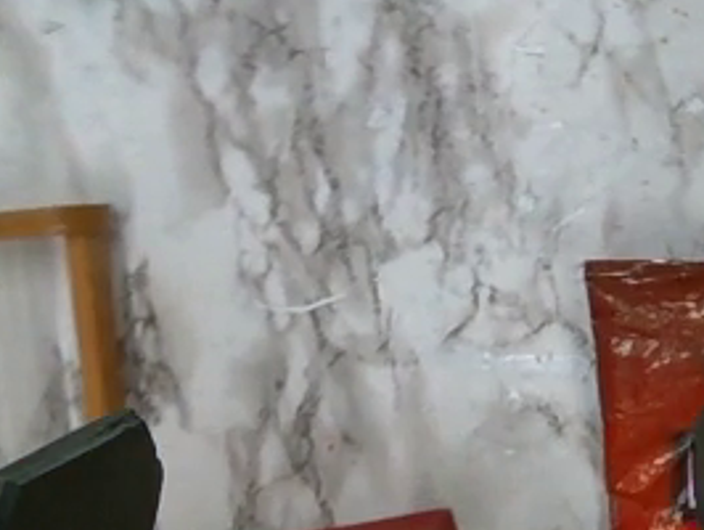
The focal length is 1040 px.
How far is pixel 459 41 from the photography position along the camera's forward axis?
405 millimetres

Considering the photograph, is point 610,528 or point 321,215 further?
point 321,215

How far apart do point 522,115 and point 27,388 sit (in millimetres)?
243

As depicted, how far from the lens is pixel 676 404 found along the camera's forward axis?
0.366 meters

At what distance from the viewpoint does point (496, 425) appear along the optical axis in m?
0.411

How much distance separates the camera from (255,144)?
1.413 ft

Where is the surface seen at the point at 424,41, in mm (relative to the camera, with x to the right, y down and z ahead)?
(29, -87, 409)

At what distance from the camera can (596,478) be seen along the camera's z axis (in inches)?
15.81

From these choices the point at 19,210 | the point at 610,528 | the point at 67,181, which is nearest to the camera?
the point at 610,528

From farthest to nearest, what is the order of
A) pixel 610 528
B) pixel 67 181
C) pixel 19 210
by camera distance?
pixel 67 181
pixel 19 210
pixel 610 528

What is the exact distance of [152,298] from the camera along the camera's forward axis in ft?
1.468

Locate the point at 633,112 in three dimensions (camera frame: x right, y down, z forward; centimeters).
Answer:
(10.8, -5.8, 38.8)

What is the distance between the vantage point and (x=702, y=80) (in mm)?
381

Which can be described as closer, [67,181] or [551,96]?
[551,96]

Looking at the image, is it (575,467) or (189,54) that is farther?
(189,54)

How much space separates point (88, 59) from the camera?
0.448m

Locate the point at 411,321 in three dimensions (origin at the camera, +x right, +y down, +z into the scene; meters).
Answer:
(0.025, 0.023, 0.418)

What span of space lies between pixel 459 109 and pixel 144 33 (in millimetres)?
135

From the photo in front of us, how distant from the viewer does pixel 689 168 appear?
1.260 ft

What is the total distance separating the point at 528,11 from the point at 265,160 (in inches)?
4.73

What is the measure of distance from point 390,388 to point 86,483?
0.302 metres

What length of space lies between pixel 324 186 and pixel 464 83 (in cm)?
7.0

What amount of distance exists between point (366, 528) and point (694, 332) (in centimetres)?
15.6
